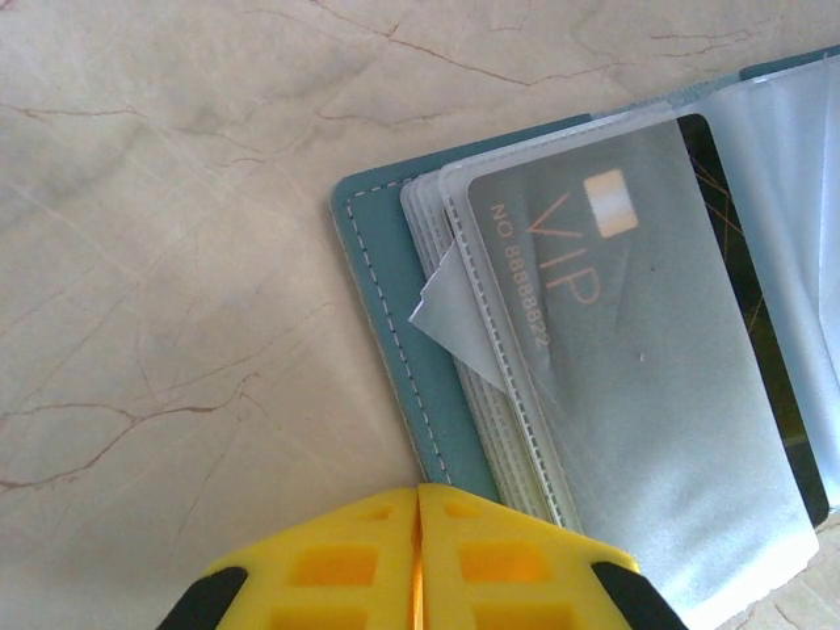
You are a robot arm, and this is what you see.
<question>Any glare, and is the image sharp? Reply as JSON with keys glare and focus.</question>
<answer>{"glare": "some on the plastic sleeves", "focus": "fairly sharp, slightly grainy"}</answer>
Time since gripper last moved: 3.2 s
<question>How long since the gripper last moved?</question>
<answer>The gripper last moved 3.2 s ago.</answer>
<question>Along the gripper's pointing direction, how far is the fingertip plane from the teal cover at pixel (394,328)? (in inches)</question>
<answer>around 0.5 in</answer>
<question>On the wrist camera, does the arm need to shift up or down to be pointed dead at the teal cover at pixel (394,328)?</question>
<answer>up</answer>
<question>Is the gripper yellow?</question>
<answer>Yes, it's yellow.</answer>
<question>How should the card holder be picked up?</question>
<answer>Grip the cover and sleeves together by the edge, gently, so the thin plastic sleeves don't bend or tear.</answer>
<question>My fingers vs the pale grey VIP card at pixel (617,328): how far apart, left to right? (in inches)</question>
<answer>right by 1.4 in</answer>
